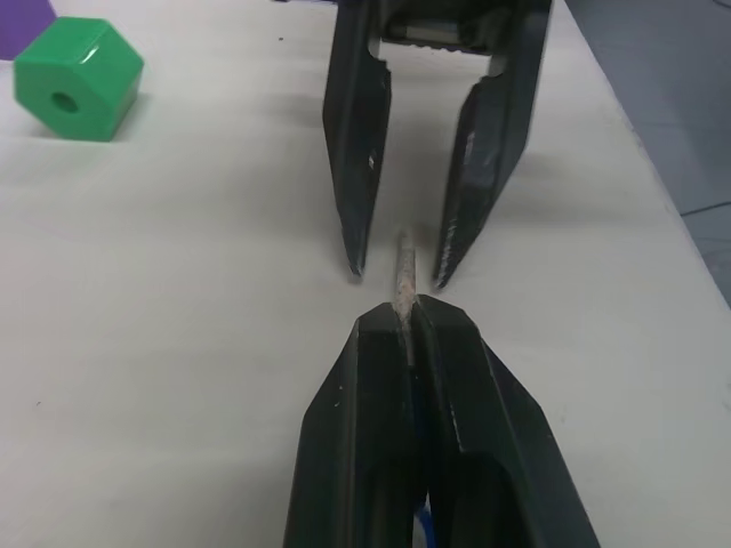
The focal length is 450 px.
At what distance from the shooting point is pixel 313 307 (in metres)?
0.12

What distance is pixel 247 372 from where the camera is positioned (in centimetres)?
10.8

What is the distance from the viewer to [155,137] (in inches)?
6.60

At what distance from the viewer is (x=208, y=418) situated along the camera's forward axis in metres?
0.10

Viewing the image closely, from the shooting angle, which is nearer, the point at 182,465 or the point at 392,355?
the point at 392,355

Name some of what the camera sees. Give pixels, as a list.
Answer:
- lace (401,274)

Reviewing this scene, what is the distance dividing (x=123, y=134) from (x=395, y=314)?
0.14 metres

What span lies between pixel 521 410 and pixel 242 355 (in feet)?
0.23

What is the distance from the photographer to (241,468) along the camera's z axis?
0.309 feet

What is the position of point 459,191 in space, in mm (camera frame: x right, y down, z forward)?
(23, -20, 108)

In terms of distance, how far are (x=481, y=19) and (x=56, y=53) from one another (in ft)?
0.43

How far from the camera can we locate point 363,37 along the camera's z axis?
113 millimetres

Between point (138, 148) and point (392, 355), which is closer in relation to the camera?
point (392, 355)

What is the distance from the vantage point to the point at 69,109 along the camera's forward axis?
15.4cm

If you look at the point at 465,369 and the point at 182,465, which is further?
the point at 182,465

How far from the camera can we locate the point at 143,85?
18.8 cm

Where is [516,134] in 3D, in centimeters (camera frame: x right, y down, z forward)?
(3.6, -3.3, 10.8)

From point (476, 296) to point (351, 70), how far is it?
0.07 metres
